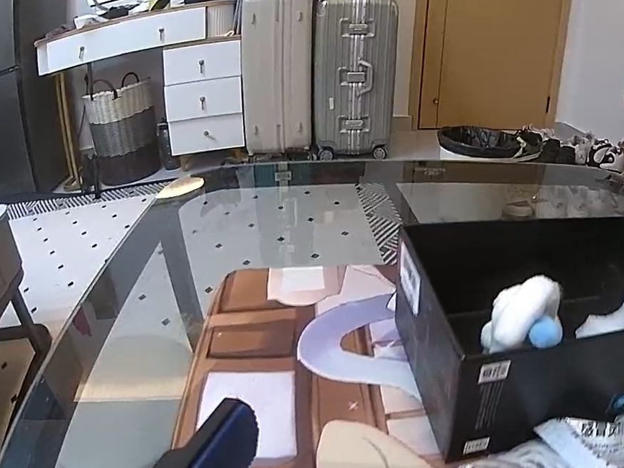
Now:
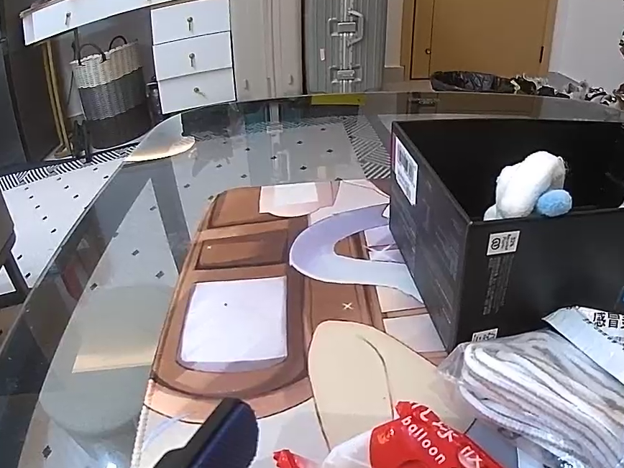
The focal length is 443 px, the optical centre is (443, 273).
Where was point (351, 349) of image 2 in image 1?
[356, 451]
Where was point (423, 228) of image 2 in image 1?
[423, 341]
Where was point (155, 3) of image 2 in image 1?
[168, 44]
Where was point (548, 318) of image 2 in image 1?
[539, 430]
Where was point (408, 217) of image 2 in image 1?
[411, 321]
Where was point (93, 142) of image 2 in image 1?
[103, 178]
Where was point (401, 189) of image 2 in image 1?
[405, 293]
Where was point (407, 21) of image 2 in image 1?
[415, 70]
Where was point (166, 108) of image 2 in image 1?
[176, 150]
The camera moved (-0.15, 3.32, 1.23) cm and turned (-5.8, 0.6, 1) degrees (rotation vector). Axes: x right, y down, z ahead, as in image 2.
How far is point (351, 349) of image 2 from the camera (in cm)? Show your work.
In image 1: (356, 451)
Lens distortion: too large to triangulate
Depth by eye ≈ 20.3 cm
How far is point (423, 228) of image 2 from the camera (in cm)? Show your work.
In image 1: (423, 341)
Lens distortion: small
Without the rotation = (423, 341) rotated by (5.8, -0.6, -1) degrees = (419, 296)
Shift in y = 296 - 228 = 68 px
Pixels from centre = 296 - 273 = 23 px
Depth = (focal length * move down - pixels from centre * move ahead) / shift = (443 * 3.32 - 23 * 1.23) / 68 = (1470.76 - 28.29) / 68 = 1442.47 / 68 = 21.2 cm
